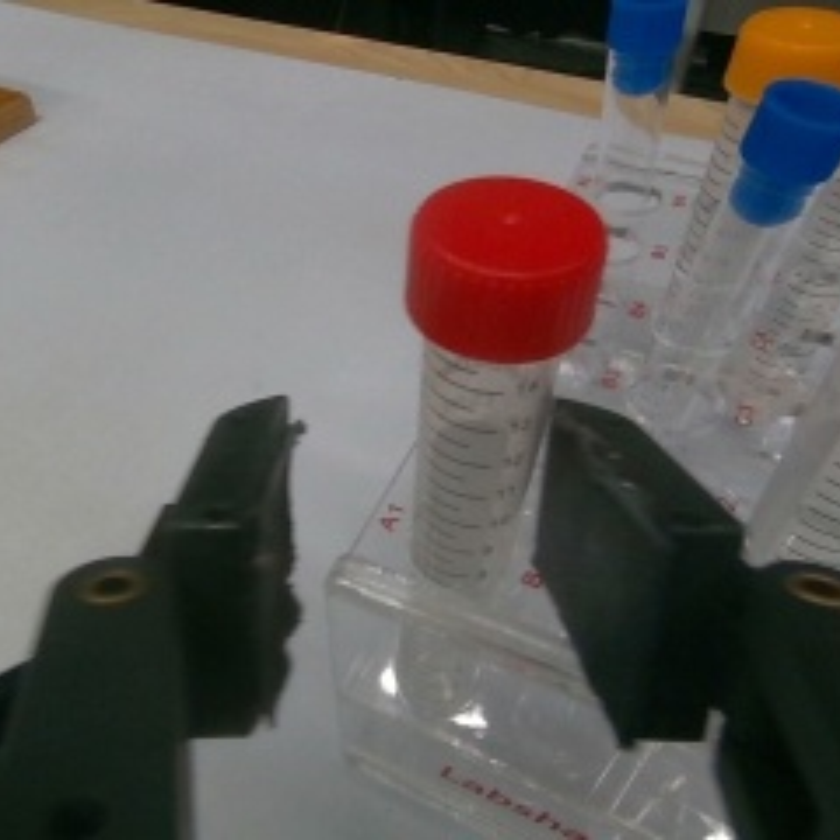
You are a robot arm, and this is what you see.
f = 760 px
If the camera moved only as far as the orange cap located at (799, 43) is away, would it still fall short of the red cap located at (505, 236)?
no

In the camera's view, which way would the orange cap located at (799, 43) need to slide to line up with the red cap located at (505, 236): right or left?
left

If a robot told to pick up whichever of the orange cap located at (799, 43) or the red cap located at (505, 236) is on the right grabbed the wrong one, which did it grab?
the red cap

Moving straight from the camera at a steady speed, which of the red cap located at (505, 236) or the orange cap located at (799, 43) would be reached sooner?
the red cap

